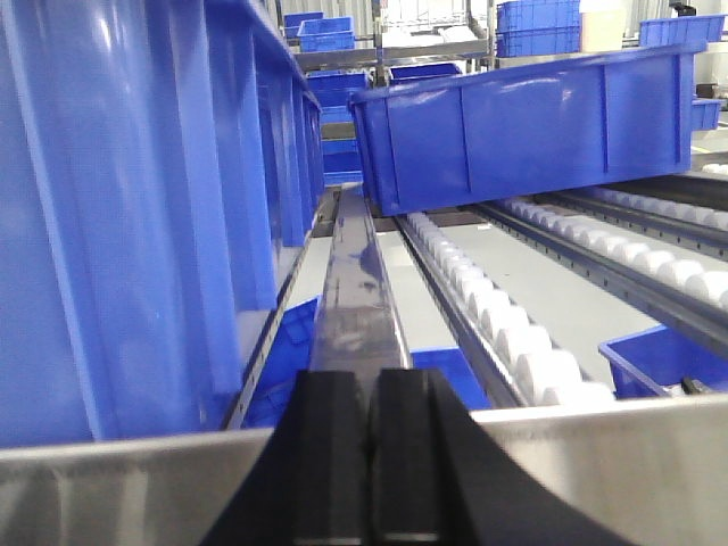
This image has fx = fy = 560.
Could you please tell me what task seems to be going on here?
The gripper seems to be working at a rack that stores plastic bins, perhaps to pick or place one.
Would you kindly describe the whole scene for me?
A dark gripper points towards a metal rack with steel rails and rows of small white rollers. Large blue plastic bins sit on the left and further back on the right. More blue bins or crates can be seen in the background and below the rails.
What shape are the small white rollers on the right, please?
Round, like small wheels
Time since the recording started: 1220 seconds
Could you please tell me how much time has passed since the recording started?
1220 seconds
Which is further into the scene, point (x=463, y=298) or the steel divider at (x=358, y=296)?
point (x=463, y=298)
